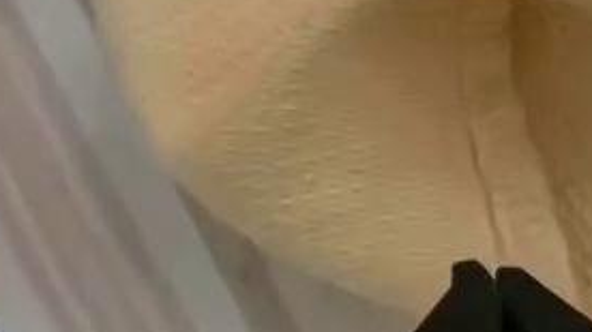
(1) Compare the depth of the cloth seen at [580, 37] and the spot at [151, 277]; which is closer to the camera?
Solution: The cloth seen at [580, 37]
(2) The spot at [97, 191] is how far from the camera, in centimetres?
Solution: ~17.1 centimetres
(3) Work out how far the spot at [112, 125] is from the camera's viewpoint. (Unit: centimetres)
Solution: ~16.9 centimetres
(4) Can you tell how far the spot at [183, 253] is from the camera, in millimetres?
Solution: ~165 millimetres
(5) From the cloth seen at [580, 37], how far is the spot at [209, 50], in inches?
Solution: ~2.7 inches
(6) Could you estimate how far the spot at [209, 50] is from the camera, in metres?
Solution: ~0.135 metres
